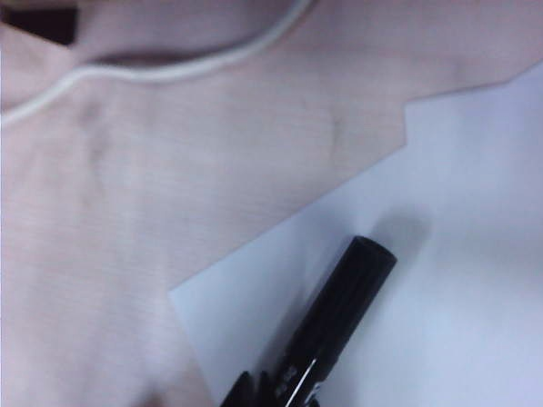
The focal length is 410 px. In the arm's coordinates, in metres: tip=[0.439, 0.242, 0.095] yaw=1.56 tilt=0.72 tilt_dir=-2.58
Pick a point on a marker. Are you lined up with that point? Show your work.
Marker: at (338, 314)
Where the gripper would land, going straight down: (319, 341)
Gap right in the image ≈ 0.006 m
Gap up in the image ≈ 0.008 m
Image right, in the arm's axes = (cos(yaw), sin(yaw)) = (cos(1.56), sin(1.56)) = (0.011, 1.000)
Image up, in the arm's axes = (-sin(yaw), cos(yaw)) = (-1.000, 0.011)
Move = gap right * image right + gap up * image up = 0.006 * (0.011, 1.000) + 0.008 * (-1.000, 0.011) = (-0.008, 0.006) m
Goal = tip + move = (0.439, 0.242) + (-0.008, 0.006) = (0.431, 0.248) m
Distance to move = sqrt((-0.008)^2 + 0.006^2) = 0.010 m
Lined up (within 0.02 m)? 0.010 < 0.02, so yes
